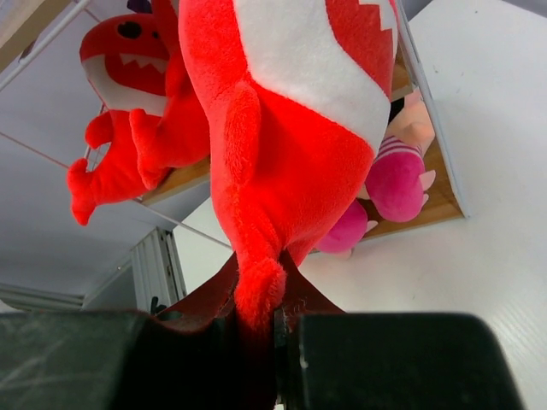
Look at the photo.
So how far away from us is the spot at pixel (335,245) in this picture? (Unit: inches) Roughly 16.6 in.
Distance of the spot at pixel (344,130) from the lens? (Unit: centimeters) It's roughly 13.3 cm from the lens.
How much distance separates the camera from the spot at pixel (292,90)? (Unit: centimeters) Looks like 12.7 cm.
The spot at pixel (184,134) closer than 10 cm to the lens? No.
